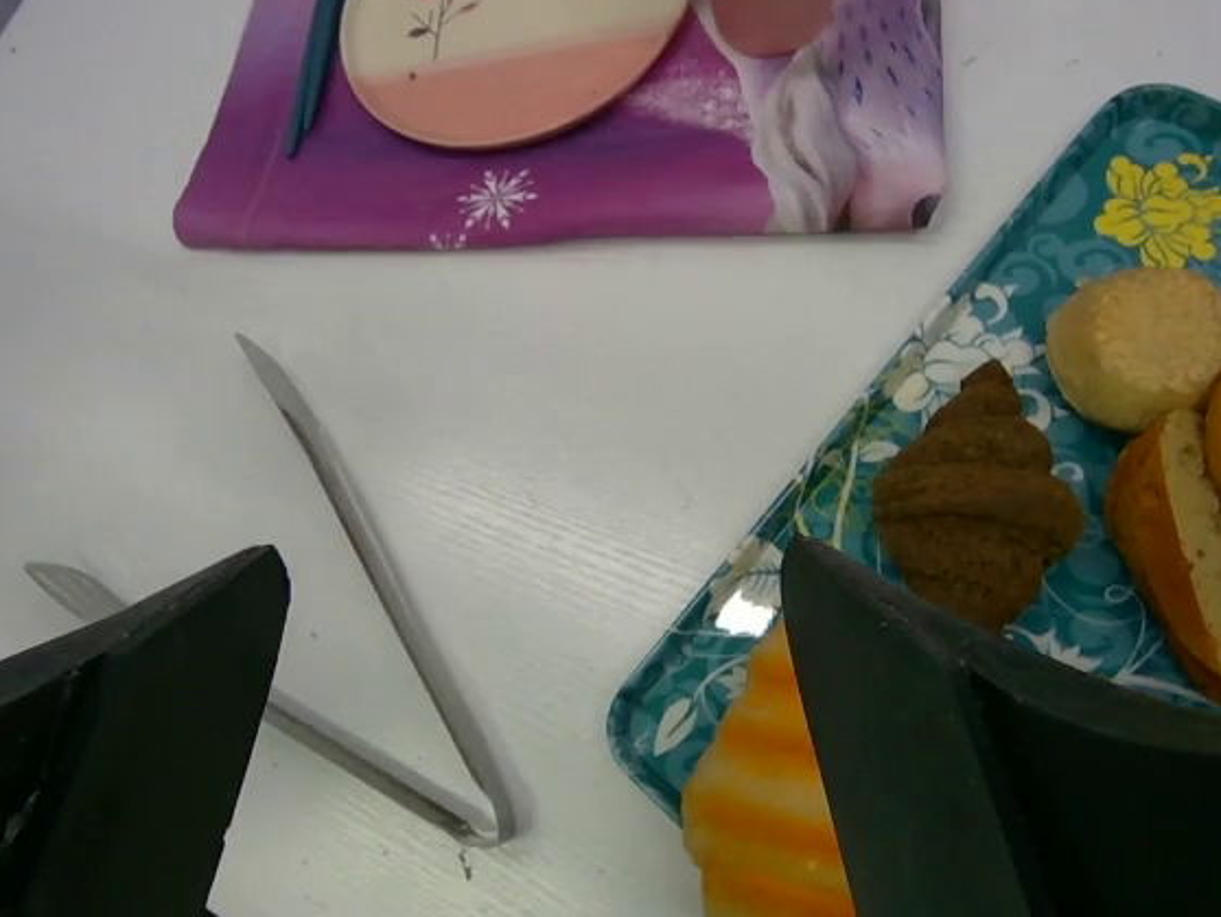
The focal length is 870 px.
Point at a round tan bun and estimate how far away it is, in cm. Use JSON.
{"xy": [1138, 342], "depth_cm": 31.1}
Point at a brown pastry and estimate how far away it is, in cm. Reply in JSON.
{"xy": [974, 502], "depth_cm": 29.8}
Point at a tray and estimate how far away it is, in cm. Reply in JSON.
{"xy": [909, 390], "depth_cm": 36.6}
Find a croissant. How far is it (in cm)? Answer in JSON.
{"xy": [777, 839], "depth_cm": 27.5}
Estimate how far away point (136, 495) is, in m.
0.46
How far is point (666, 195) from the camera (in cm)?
41.4
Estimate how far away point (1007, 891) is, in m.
0.07
